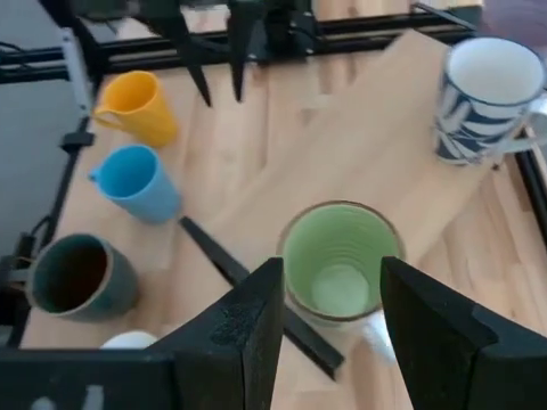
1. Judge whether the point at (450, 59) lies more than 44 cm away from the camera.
No
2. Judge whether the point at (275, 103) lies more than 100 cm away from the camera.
No
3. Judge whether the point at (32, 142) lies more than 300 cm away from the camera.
No
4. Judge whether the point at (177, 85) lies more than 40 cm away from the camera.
Yes
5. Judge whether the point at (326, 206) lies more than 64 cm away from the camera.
No
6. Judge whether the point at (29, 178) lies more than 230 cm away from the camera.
No
